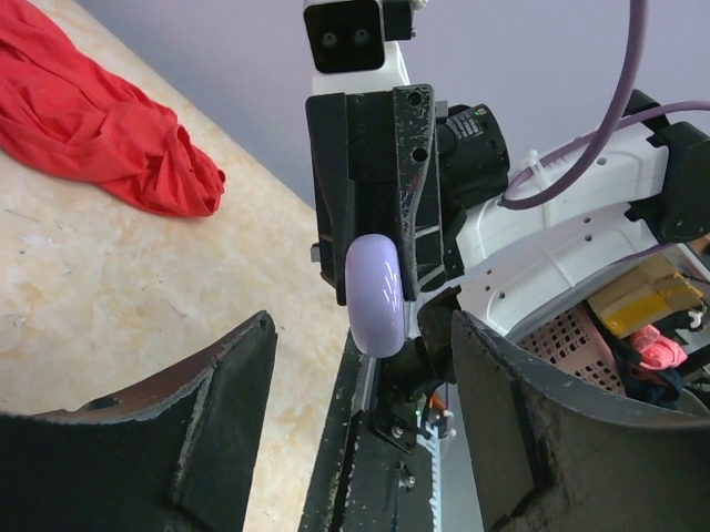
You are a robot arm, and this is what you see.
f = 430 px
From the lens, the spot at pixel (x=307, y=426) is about 42.9 centimeters away.
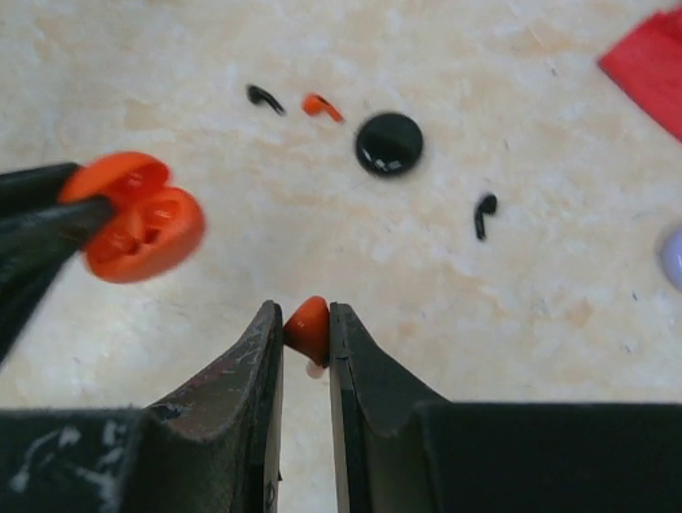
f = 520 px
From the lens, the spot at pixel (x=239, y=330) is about 35.1 centimeters away.
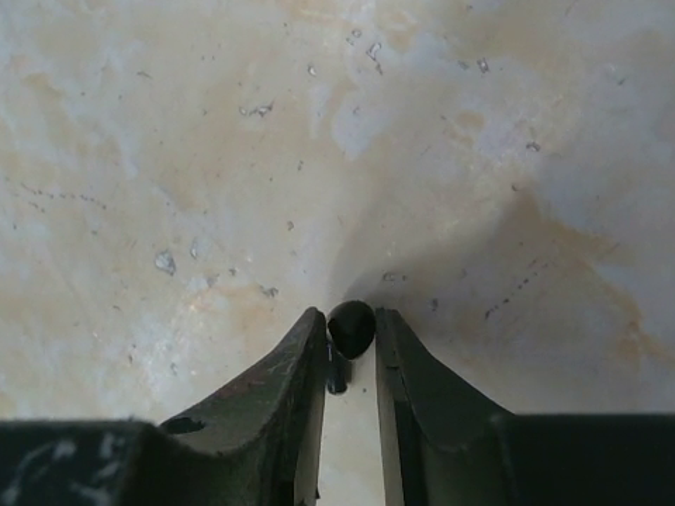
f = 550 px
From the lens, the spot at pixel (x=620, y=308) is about 12.1 centimeters away.
